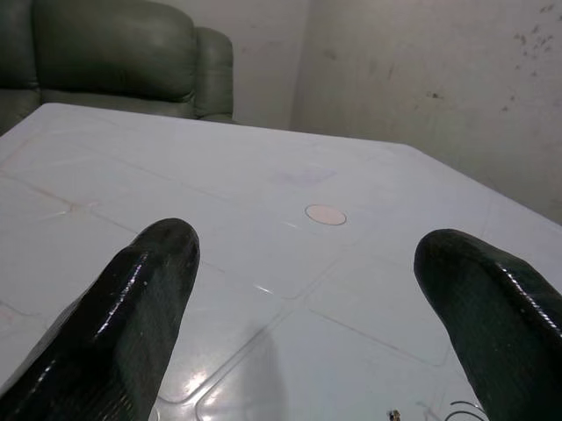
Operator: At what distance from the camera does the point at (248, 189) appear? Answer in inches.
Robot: Roughly 18.2 in from the viewpoint.
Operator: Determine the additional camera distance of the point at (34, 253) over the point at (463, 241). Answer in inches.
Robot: by 7.4 in
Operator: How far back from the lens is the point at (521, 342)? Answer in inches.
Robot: It's about 2.5 in away.
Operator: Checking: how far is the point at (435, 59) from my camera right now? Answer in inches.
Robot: The point at (435, 59) sits about 36.6 in away.
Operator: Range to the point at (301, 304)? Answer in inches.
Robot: Somewhere near 10.9 in.
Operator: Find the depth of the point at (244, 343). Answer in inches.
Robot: Looks like 9.1 in.
